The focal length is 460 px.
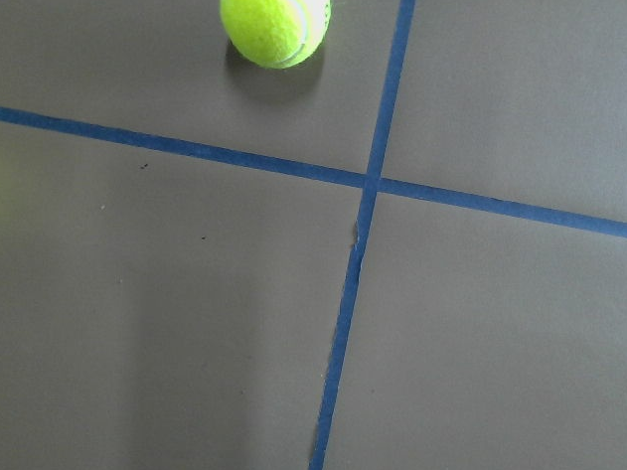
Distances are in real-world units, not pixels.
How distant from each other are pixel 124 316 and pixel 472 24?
32.2cm

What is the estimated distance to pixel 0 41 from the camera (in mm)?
320

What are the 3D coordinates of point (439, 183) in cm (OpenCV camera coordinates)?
(8.9, -3.7, 32.4)

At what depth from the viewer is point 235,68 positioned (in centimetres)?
32.0

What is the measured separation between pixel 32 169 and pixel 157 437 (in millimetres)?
215

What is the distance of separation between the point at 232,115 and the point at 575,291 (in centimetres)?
27.6

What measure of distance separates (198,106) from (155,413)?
0.226m

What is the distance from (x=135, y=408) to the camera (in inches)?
13.32

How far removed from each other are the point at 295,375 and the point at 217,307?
0.248ft

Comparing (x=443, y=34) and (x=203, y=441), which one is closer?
(x=443, y=34)

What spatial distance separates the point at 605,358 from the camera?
332 millimetres

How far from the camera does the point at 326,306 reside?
33.2cm

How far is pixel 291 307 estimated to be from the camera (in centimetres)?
33.2

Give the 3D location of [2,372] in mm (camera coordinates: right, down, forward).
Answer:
(-230, 101, 337)

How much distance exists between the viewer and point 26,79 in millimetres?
322

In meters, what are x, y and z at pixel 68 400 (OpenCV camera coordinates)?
(-0.181, 0.123, 0.338)

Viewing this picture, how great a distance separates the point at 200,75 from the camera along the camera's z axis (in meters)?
0.321

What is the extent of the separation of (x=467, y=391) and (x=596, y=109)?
0.220 metres

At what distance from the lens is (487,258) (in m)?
0.328
